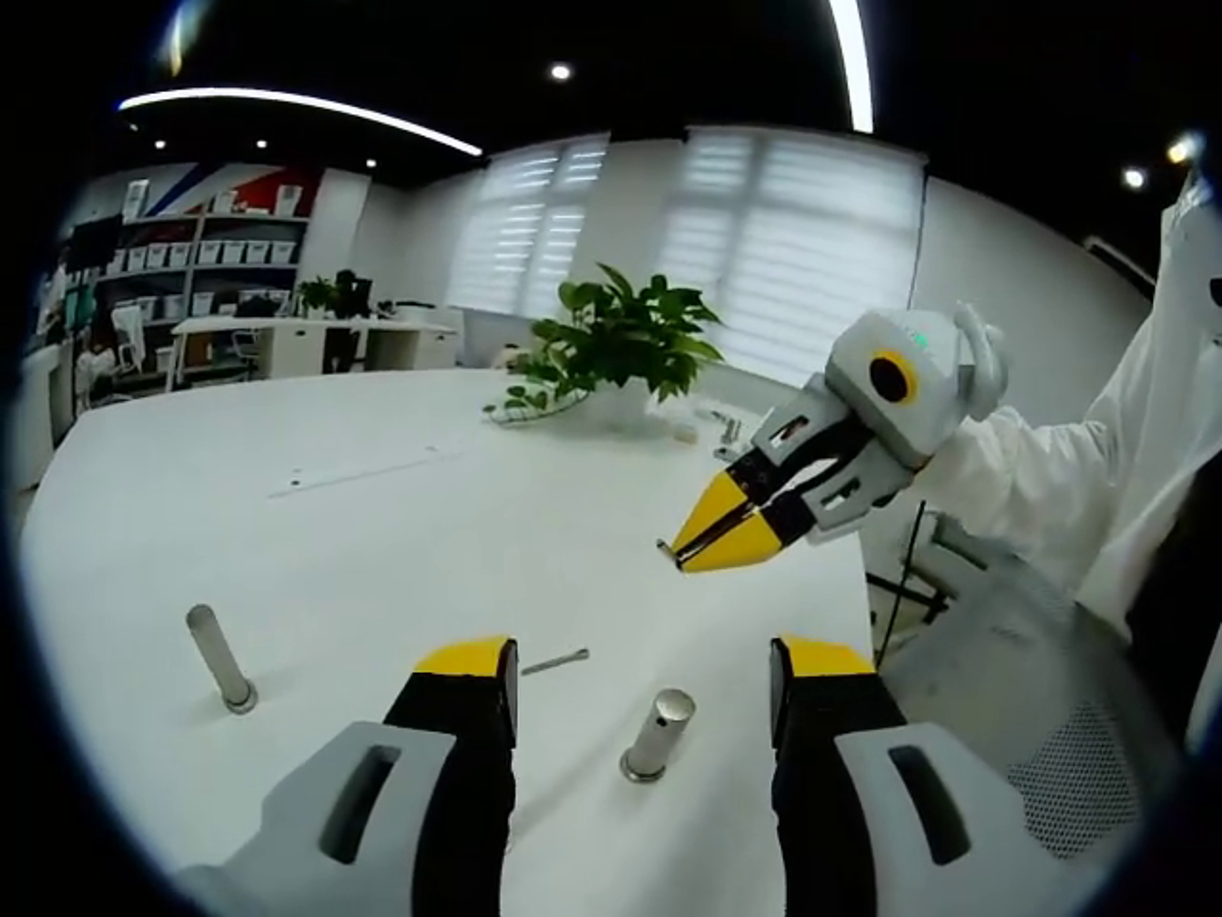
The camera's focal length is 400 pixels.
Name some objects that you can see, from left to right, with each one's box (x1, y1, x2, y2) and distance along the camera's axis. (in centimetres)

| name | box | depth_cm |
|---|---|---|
| white desk | [166, 315, 456, 392] | 185.0 |
| white window blind | [447, 138, 605, 317] | 300.8 |
| green potted plant | [485, 264, 722, 426] | 78.3 |
| metal cylinder | [621, 688, 697, 783] | 15.6 |
| white window blind | [659, 132, 924, 386] | 203.9 |

